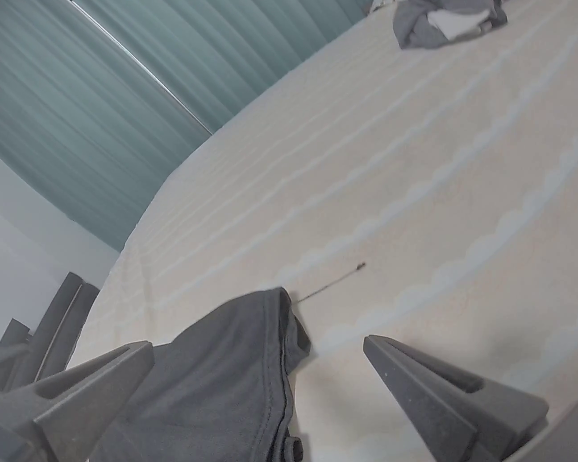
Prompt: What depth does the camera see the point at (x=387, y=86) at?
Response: Close to 13.1 in.

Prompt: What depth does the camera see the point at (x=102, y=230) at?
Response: Close to 71.7 in.

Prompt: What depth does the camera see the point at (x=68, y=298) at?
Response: Close to 54.5 in.

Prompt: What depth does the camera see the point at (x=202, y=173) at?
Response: Close to 27.9 in.

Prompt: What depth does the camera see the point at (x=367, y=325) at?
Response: Close to 5.8 in.

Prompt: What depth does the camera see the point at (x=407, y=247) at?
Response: Close to 6.5 in.

